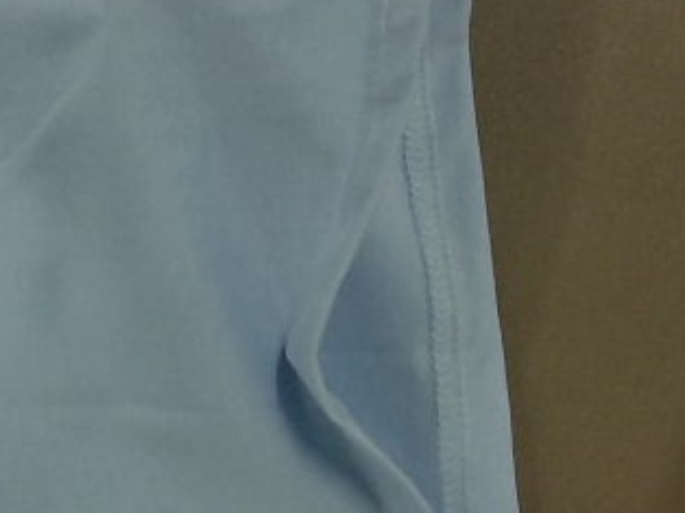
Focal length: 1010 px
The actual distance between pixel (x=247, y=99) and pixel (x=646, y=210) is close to 4 inches.
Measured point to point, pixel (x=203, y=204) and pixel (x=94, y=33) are 2 inches apart.
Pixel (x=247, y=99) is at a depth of 10 inches.
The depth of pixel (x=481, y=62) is 11 inches.
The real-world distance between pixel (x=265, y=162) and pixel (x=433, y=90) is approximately 2 inches.
